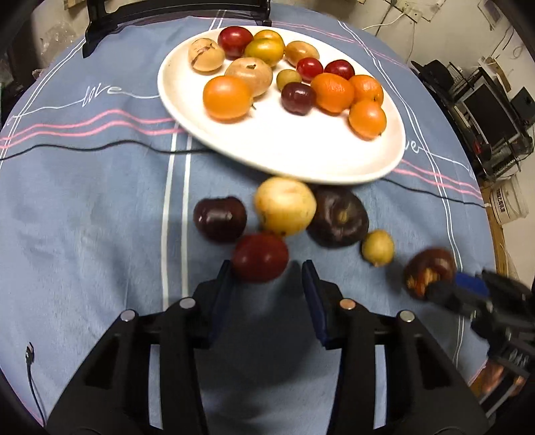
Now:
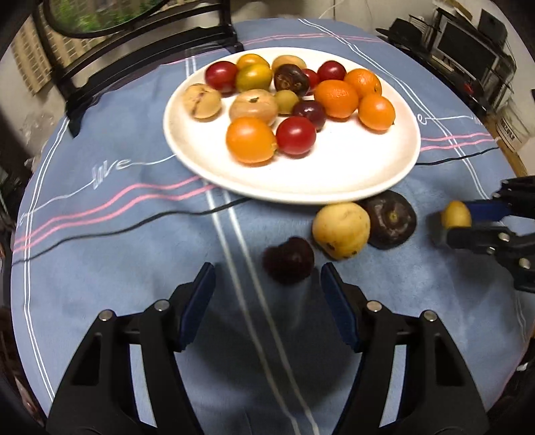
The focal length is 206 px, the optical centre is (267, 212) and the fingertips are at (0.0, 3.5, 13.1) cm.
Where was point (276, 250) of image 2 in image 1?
[209, 202]
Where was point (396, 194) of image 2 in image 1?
[354, 197]
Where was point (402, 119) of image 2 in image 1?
[391, 134]
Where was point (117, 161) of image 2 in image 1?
[109, 86]
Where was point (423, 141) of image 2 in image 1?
[407, 165]
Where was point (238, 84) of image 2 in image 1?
[246, 51]
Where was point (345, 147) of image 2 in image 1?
[322, 138]
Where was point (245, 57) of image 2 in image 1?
[266, 31]
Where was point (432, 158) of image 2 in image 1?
[409, 184]
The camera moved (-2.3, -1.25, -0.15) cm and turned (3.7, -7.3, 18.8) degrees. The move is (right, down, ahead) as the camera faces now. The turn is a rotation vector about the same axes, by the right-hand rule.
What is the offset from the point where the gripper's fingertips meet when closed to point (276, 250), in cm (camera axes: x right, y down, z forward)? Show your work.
Match in image 1: (209, 202)
Lens distortion: small
Corrected for the turn = (209, 202) rotated by (-3.7, 7.3, -18.8) degrees = (238, 230)
Shift in x = 238 - 276 = -38 px
Pixels from centre = 238 - 267 = -29 px
Depth = (focal length * move right - pixels from centre * move ahead) / shift = (206 * (-2.3) - (-29) * (-0.15)) / (-38) = (-473.8 - 4.35) / (-38) = -478.15 / (-38) = 12.6 cm
Right of the camera = (x - centre x) * depth / focal length = (276 - 267) * 12.6 / 206 = 0.6 cm
Down from the camera = (y - centre y) * depth / focal length = (250 - 212) * 12.6 / 206 = 2.3 cm
From the fingertips = (right, down, depth) - fingertips = (0.6, 2.3, 12.6) - (0.0, 3.5, 13.1) = (0.6, -1.2, -0.5) cm
Between the fingers? maybe
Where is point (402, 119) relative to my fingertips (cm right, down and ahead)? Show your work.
Match in image 1: (391, 134)
Lens distortion: noticeable, but triangulation still works here
Corrected for the turn = (391, 134) rotated by (-3.7, 7.3, -18.8) degrees = (392, 102)
Shift in y = 102 - 119 = -17 px
Pixels from centre = 102 - 212 = -110 px
Depth = (focal length * move down - pixels from centre * move ahead) / shift = (206 * (-1.25) - (-110) * (-0.15)) / (-17) = (-257.5 - 16.5) / (-17) = -274 / (-17) = 16.1 cm
Right of the camera ~ 13.8 cm
Down from the camera ~ -9.5 cm
From the fingertips = (right, down, depth) - fingertips = (13.8, -9.5, 16.1) - (0.0, 3.5, 13.1) = (13.8, -13.0, 3.0) cm
Between the fingers? no
